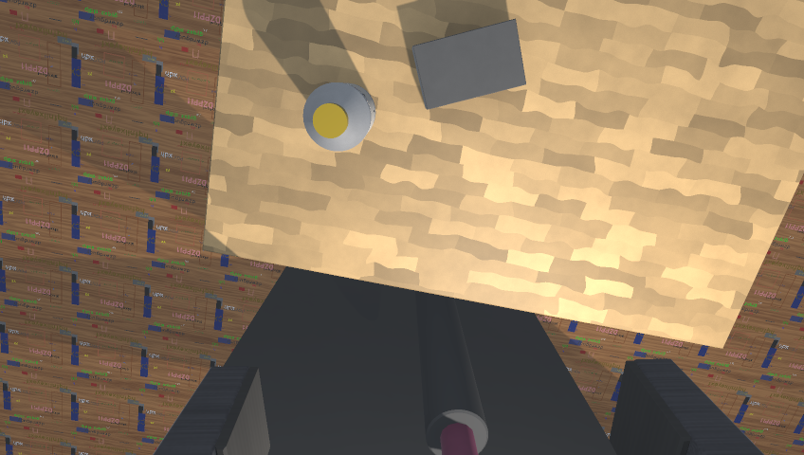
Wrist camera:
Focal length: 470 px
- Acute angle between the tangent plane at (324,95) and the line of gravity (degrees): 33
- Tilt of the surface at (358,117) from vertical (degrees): 33
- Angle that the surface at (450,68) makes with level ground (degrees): 0
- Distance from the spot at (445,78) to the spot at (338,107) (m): 0.15
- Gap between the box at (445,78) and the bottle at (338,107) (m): 0.06
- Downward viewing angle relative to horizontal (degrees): 73
